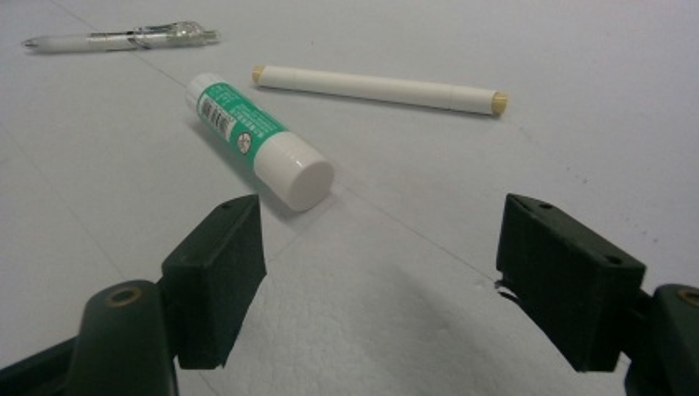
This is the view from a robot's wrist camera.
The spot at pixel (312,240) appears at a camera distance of 151 millimeters.
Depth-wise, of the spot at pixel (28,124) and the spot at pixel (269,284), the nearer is the spot at pixel (269,284).
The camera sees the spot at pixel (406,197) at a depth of 163 millimeters.
